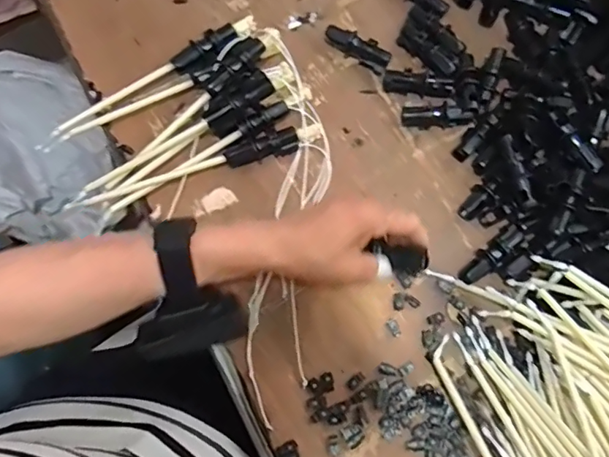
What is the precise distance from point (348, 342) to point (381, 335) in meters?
0.029

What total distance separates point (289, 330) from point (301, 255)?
0.333 feet

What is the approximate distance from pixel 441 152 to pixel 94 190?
1.006ft

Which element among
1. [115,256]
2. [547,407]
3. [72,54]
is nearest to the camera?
[115,256]

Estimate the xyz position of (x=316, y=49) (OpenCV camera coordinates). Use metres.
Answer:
(0.014, -0.176, 0.495)

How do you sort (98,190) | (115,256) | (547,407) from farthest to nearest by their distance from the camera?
(98,190) > (547,407) > (115,256)

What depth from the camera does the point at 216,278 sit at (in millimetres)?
362

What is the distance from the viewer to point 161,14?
20.15 inches

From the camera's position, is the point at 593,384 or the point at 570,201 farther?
the point at 570,201

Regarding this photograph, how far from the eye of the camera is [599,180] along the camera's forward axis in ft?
1.343

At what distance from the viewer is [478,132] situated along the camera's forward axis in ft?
1.466

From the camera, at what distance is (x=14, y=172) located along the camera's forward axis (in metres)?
0.805

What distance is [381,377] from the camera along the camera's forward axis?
0.417 meters

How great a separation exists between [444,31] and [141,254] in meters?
0.344

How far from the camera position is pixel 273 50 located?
0.486 m

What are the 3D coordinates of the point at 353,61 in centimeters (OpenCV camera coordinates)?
(5.0, -16.4, 49.2)

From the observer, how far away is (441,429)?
1.324 feet

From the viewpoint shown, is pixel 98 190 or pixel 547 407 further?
pixel 98 190

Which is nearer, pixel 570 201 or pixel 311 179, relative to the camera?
pixel 570 201

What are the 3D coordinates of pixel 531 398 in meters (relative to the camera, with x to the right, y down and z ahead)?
(0.184, 0.139, 0.389)

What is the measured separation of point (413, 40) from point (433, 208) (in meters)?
0.164

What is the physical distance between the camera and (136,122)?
483 mm

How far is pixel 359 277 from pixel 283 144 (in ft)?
0.519
